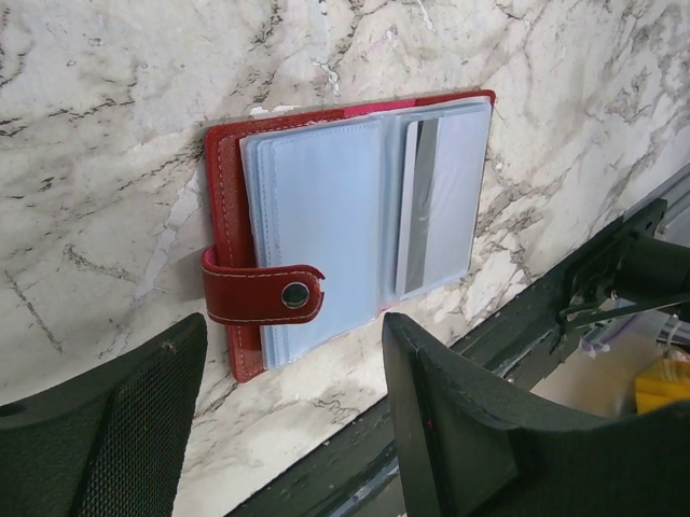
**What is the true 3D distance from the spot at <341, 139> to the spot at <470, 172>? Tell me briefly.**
8.8 centimetres or so.

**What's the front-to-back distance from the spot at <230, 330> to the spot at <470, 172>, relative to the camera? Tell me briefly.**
The gap is 5.9 centimetres.

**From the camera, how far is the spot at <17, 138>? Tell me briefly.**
The camera is 11.6 centimetres from the spot at <17, 138>.

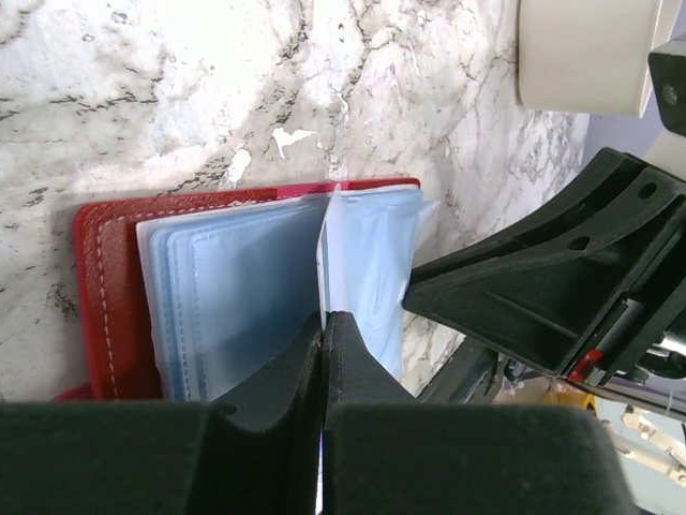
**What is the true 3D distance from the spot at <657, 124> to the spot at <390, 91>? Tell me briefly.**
60.4 centimetres or so.

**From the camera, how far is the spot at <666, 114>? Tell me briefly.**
The camera is 21.7 centimetres from the spot at <666, 114>.

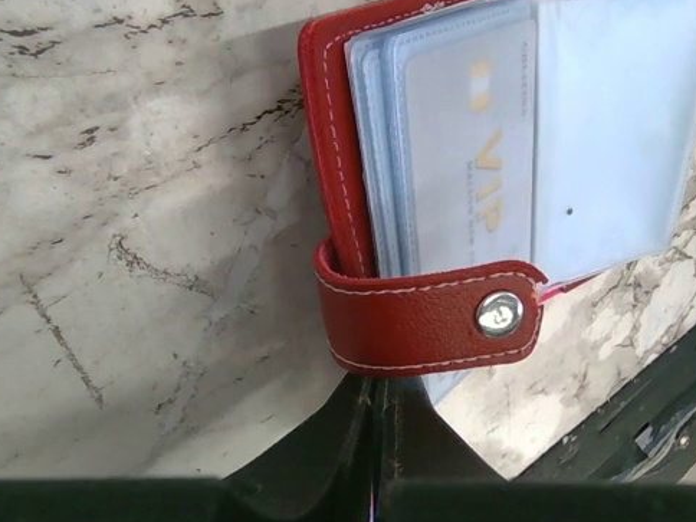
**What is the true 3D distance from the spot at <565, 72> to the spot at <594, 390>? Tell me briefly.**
16.9 centimetres or so.

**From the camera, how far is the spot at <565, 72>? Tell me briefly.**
The camera is 14.8 centimetres from the spot at <565, 72>.

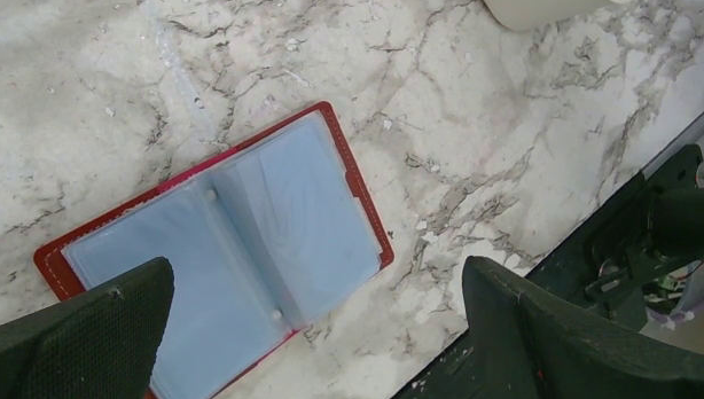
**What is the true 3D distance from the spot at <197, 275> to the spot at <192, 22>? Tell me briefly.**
12.1 centimetres or so.

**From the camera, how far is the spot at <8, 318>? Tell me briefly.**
The camera is 19.9 centimetres from the spot at <8, 318>.

